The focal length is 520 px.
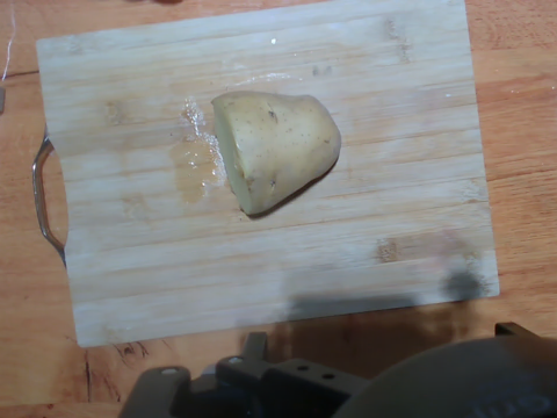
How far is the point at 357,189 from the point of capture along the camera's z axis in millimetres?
410

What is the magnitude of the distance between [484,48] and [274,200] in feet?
0.70

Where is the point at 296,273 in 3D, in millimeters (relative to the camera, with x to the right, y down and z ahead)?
(14, 51, 413)

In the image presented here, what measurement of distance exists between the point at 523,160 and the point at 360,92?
0.14 metres

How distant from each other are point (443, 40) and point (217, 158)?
0.20m

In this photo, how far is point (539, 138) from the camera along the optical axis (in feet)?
1.38

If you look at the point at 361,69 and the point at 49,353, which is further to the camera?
the point at 49,353

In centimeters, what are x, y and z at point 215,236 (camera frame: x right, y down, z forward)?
(-5.0, 2.1, 41.2)

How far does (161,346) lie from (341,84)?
255mm

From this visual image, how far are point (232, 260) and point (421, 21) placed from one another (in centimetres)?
23.6

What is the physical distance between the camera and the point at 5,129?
43.0cm

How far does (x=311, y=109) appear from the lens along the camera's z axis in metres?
0.37

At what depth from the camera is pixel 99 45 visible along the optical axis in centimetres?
41.0

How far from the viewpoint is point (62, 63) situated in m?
0.41

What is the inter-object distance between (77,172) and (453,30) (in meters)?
0.31

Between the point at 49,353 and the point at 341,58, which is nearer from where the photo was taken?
the point at 341,58

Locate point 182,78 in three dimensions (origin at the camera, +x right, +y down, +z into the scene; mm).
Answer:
(-74, -101, 409)

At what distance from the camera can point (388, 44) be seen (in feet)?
1.33

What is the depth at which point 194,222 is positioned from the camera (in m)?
0.41

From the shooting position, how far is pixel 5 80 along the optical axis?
430 millimetres
